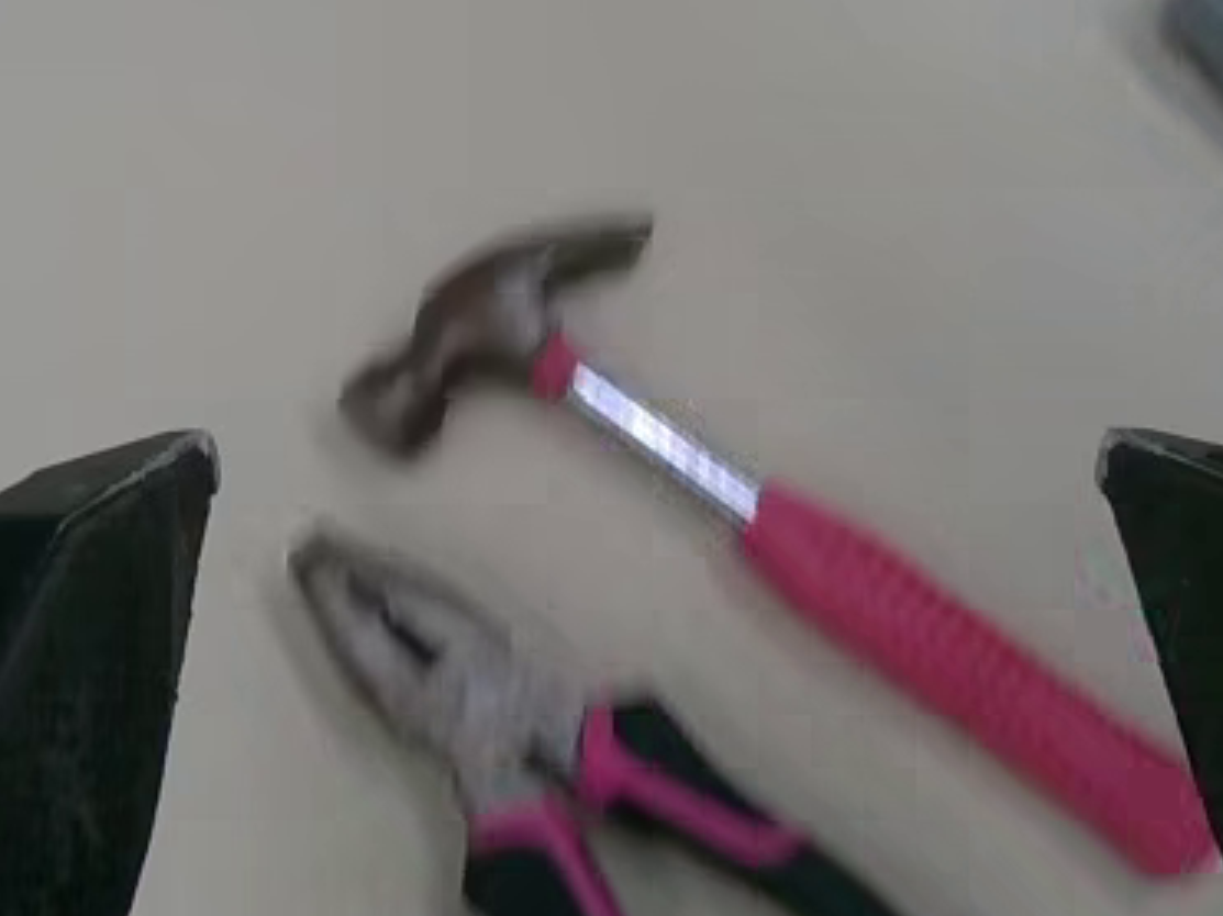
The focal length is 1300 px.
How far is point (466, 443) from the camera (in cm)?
26.1
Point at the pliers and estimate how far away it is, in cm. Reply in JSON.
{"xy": [535, 749], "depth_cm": 23.1}
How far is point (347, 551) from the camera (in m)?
0.24
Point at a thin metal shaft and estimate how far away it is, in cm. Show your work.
Position in the image: (654, 436)
Endpoints: (571, 383), (754, 507)
Span in pixels = sqrt((754 - 571)^2 + (507 - 383)^2) = 221 px
Actual span: about 4.3 cm
Depth = focal length * actual span / span in pixels = 1300 * 4.3 / 221 = 25.3 cm
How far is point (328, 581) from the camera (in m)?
0.24
